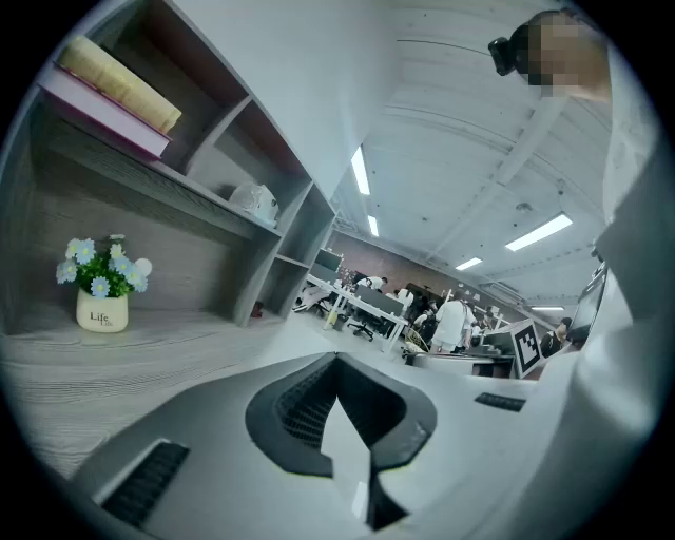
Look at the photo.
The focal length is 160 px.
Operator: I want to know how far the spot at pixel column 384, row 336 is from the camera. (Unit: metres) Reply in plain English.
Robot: Approximately 3.31 m.
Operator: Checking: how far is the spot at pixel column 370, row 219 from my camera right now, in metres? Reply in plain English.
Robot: Approximately 4.26 m.
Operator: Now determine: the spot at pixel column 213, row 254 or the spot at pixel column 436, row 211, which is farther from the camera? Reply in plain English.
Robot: That's the spot at pixel column 436, row 211.
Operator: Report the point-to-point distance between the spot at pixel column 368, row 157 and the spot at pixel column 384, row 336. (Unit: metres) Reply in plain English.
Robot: My estimate is 3.51 m.
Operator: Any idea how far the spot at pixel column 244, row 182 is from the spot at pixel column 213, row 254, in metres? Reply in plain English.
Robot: About 0.24 m, straight-line.
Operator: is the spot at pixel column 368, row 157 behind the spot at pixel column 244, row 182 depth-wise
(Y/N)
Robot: Y
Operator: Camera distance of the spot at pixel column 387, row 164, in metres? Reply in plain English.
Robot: Around 2.19 m.
